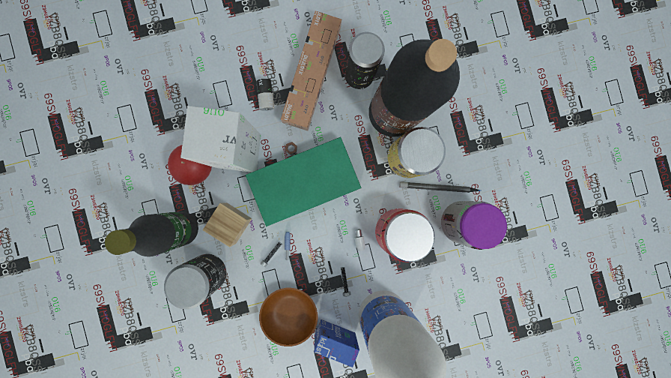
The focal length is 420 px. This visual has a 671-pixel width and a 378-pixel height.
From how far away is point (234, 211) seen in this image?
69.8cm

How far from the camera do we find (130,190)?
73.9 centimetres

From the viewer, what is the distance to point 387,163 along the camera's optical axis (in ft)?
2.48

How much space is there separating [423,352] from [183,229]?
0.40 meters

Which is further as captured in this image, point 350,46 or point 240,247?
point 240,247

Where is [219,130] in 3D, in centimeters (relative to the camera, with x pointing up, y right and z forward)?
(7.5, -15.0, 54.9)

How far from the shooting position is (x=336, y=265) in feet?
2.46

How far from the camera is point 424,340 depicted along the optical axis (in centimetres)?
51.0

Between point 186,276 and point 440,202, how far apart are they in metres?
0.44

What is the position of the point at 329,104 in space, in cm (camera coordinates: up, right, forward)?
(15.0, -1.1, 75.3)

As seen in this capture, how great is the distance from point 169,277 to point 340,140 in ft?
1.11

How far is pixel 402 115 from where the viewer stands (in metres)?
0.58

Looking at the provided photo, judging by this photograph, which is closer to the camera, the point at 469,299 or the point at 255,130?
the point at 255,130

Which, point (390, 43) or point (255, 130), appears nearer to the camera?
point (255, 130)

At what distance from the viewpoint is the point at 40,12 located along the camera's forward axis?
0.74 meters

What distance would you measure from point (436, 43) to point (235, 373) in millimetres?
624

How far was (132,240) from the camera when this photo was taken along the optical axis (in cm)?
51.8
